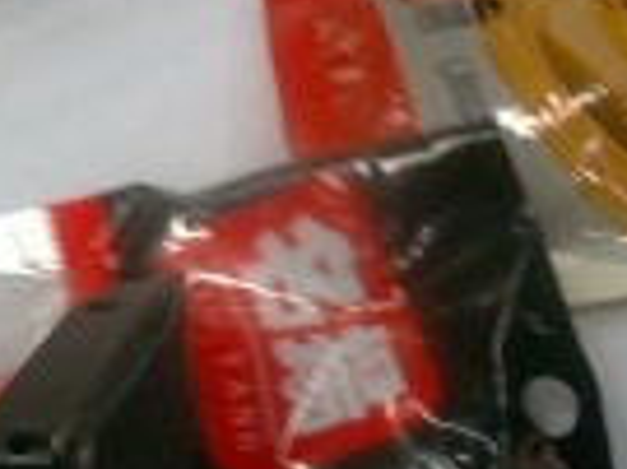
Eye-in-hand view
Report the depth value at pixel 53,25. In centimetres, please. 20.7cm.
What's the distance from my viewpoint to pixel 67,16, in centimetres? 20.8cm.
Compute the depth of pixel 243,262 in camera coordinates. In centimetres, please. 14.4cm.
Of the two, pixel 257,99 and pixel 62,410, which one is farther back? Pixel 257,99.
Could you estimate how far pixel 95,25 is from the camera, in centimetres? 20.6cm.
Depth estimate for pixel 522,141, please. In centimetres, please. 15.6cm.
